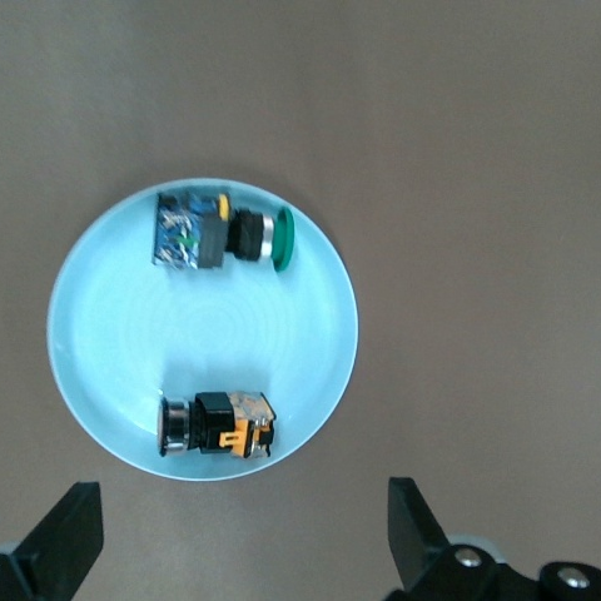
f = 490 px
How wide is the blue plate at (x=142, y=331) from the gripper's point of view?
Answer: 19 cm.
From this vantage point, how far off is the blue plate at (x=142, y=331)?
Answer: 30 cm.
